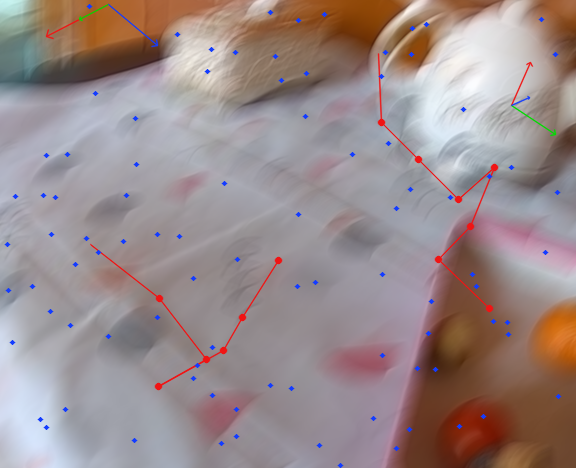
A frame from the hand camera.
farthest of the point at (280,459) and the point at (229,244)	The point at (229,244).
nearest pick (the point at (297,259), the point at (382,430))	The point at (382,430).
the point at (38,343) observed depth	25 cm.
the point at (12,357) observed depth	24 cm.
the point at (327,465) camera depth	20 cm.
